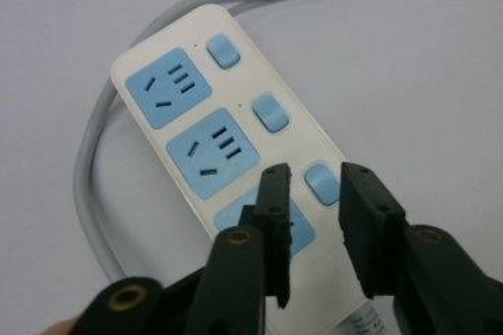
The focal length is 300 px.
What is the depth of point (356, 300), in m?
0.12
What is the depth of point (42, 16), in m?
0.20
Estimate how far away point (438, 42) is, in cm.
18.3
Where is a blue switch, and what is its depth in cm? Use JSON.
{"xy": [270, 112], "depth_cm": 14.3}
